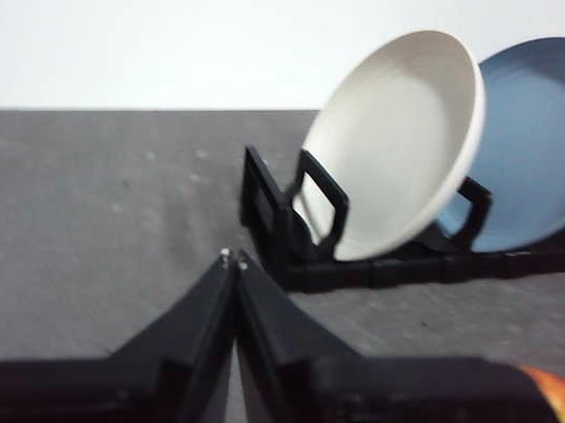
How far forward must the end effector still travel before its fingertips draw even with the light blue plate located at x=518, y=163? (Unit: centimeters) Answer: Around 29.5 centimeters forward.
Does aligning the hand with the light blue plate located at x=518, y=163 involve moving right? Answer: yes
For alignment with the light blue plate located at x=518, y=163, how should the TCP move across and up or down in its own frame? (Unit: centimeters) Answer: It's 24.9 centimeters right and 7.3 centimeters down.
